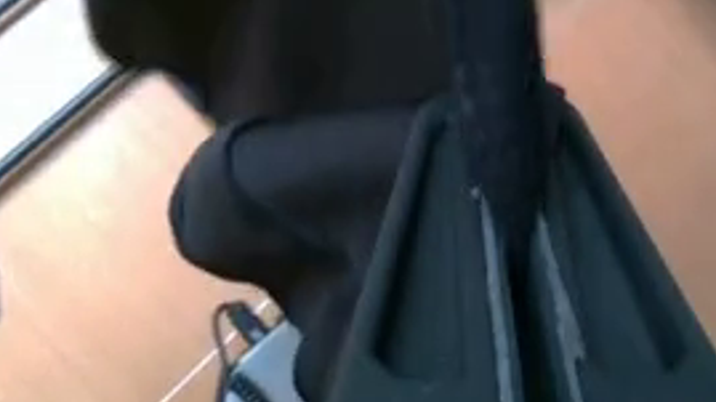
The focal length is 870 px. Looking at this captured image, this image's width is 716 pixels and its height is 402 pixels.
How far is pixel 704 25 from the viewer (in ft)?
4.41

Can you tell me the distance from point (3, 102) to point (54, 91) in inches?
2.52

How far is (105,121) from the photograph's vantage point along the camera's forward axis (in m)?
1.20

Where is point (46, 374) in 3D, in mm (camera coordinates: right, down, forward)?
(-398, 222, 1172)

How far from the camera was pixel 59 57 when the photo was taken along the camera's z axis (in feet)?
3.91

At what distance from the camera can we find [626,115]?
130.9 centimetres

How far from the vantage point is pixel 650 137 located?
131.4 centimetres

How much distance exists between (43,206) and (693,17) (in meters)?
1.01

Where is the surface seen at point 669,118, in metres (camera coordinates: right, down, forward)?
(0.492, -0.130, 1.322)

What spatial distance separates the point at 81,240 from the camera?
3.892 feet

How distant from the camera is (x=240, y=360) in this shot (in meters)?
0.96

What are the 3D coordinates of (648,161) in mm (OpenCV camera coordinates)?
(453, -62, 1310)

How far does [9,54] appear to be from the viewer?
117.9 cm

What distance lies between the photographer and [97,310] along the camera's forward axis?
1186 millimetres
